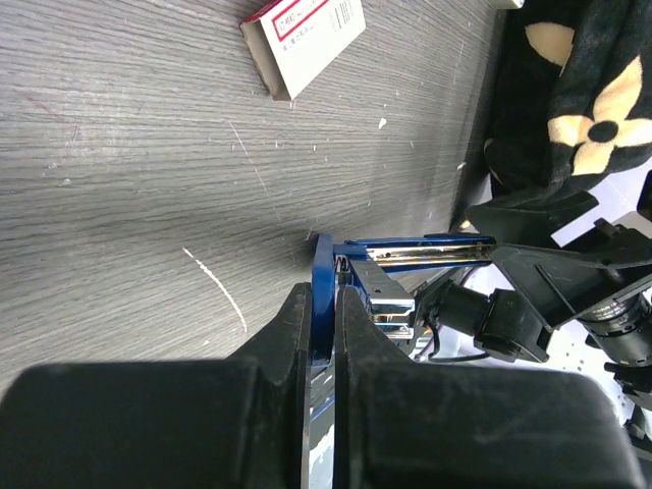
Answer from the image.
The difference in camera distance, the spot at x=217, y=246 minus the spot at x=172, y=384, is 16.7 cm.
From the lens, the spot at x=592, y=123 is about 43.0 cm away.
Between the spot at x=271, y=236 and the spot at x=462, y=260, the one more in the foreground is the spot at x=271, y=236.
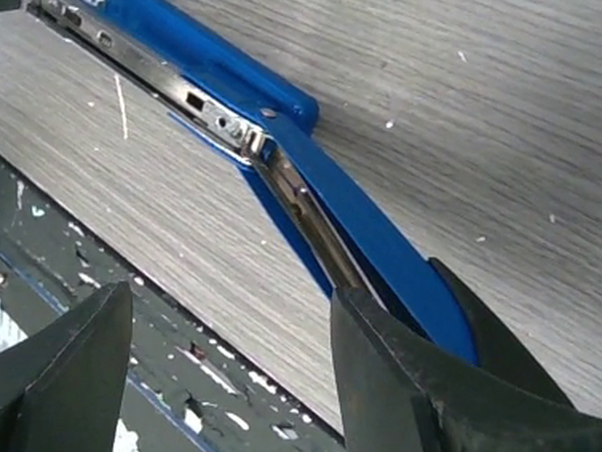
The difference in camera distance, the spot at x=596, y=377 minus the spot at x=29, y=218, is -17.1 cm.
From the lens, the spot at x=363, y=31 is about 21.9 cm away.
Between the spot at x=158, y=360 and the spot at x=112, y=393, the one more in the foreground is the spot at x=112, y=393.
